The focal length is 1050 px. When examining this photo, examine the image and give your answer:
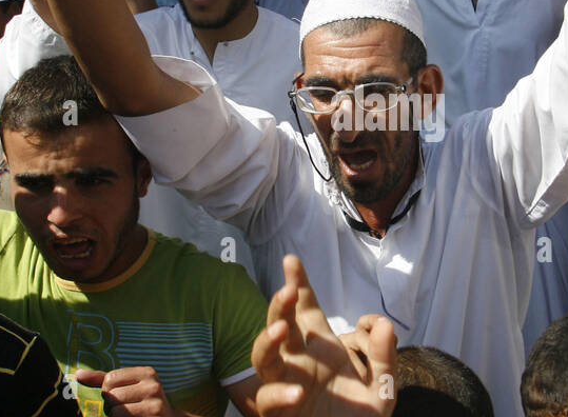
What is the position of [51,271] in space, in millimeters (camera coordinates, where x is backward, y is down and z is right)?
(-2298, 132, -492)

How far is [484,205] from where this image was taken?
2.26 meters

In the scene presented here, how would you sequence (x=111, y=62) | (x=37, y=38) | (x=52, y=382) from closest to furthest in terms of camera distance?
(x=52, y=382) → (x=111, y=62) → (x=37, y=38)

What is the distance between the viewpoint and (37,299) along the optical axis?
2.27 meters

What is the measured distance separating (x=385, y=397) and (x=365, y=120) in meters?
0.84

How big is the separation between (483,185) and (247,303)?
1.86 feet

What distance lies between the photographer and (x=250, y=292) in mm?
2248

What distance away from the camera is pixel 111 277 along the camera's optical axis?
2.26m

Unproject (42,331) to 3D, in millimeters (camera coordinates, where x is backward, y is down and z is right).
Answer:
(-2257, 254, -499)

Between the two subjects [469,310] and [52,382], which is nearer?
[52,382]

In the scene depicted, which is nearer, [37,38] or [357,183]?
[357,183]

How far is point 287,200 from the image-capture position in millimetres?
2360

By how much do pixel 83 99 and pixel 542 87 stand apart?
3.08 feet

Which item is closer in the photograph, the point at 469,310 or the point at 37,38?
the point at 469,310

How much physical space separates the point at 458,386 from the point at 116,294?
74 cm

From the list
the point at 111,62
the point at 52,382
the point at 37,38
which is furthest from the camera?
the point at 37,38

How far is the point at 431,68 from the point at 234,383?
809mm

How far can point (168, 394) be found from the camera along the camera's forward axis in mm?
2169

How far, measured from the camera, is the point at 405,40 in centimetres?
229

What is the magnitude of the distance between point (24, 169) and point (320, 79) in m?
0.63

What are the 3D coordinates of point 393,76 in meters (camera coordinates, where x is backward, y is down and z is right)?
(-2.21, -0.28, 0.23)

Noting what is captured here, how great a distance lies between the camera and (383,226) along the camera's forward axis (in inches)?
90.9

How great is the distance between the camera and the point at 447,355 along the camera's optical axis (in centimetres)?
210
